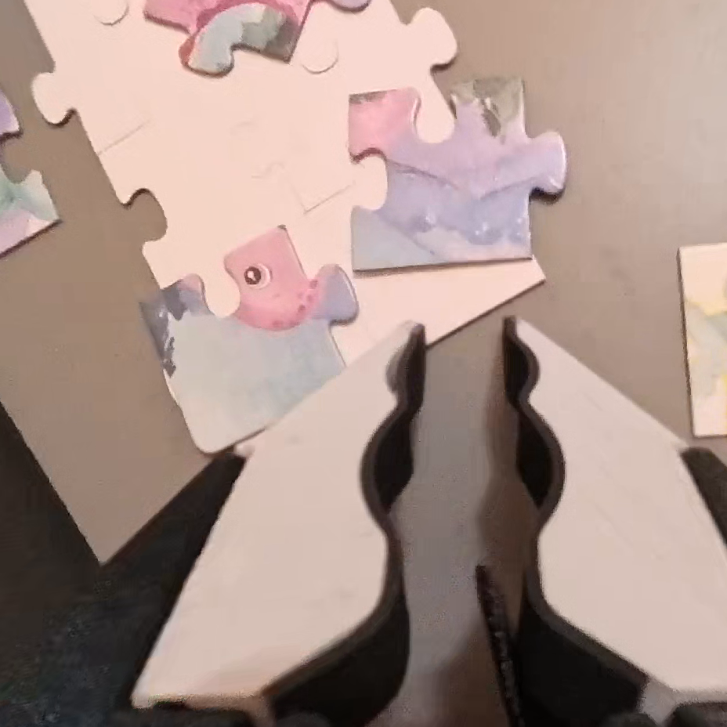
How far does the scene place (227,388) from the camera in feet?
0.574

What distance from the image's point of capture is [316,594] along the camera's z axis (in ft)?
0.242

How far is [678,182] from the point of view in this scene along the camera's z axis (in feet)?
0.471

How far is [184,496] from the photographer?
91 millimetres

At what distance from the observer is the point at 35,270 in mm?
198

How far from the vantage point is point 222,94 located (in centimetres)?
18.5

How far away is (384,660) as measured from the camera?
0.072 meters

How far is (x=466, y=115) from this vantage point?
0.162 meters
